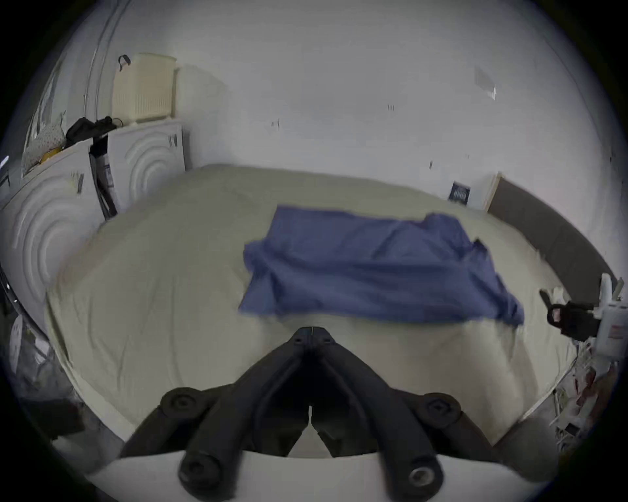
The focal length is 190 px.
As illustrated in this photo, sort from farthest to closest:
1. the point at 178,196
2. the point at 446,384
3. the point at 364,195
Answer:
the point at 364,195 → the point at 178,196 → the point at 446,384

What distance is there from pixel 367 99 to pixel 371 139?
0.239 metres

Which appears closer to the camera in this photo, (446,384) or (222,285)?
(446,384)

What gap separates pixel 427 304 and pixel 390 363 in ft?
0.408

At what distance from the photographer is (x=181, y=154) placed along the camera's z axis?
85.6 centimetres

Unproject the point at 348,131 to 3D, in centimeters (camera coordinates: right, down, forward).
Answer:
(19.1, -67.9, 89.3)

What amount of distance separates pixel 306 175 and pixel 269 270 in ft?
2.317

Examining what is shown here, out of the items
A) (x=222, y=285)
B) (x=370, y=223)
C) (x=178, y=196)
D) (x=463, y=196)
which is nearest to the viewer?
(x=222, y=285)

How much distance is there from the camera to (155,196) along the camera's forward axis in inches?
21.06

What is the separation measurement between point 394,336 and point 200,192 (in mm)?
702

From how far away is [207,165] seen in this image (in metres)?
0.962

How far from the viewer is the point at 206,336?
0.195 m

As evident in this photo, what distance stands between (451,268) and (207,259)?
49.5 centimetres

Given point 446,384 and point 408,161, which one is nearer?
point 446,384

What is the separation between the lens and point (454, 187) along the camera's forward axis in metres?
0.997

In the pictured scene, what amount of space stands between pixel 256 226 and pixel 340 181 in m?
0.574

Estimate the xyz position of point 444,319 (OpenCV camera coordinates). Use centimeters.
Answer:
(21.4, 11.1, 24.2)

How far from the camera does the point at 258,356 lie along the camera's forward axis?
7.40 inches

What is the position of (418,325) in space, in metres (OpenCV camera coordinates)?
(0.157, 0.111, 0.238)

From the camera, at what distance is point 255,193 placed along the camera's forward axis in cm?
57.7

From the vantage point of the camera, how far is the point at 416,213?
62.1 centimetres

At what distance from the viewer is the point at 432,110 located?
73.9cm

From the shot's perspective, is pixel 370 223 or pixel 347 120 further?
pixel 347 120
